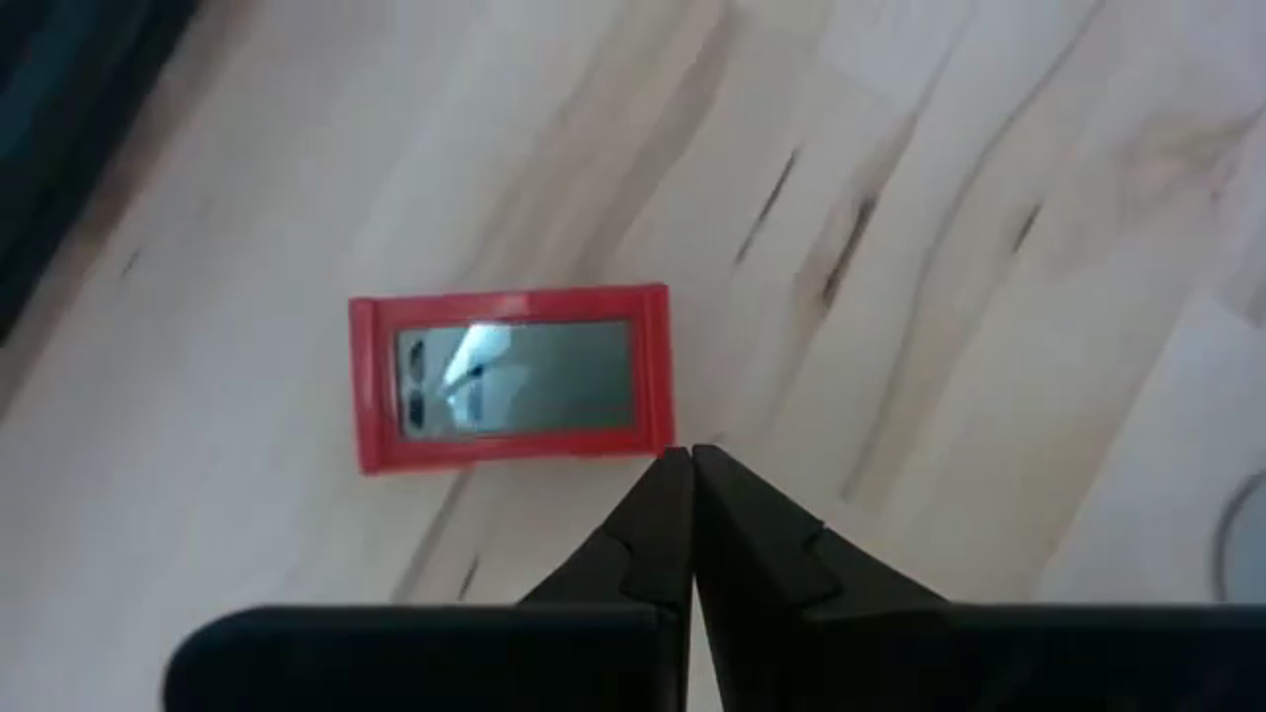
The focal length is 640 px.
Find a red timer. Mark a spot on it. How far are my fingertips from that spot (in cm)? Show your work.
Where the fingertips would meet: at (696, 474), depth: about 11.0 cm
Red timer: at (503, 374), depth: about 12.8 cm
Forward = object depth - fingertip depth = 12.8 - 11.0 = 1.8 cm
Right of the fingertips: about -3.7 cm
Down from the fingertips: about -1.6 cm
Distance = sqrt(forward^2 + right^2 + down^2) = sqrt(1.8^2 + (-3.7)^2 + (-1.6)^2) = 4.4 cm
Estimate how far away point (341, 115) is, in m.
0.13
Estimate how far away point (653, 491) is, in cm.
8.5
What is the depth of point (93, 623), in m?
0.13
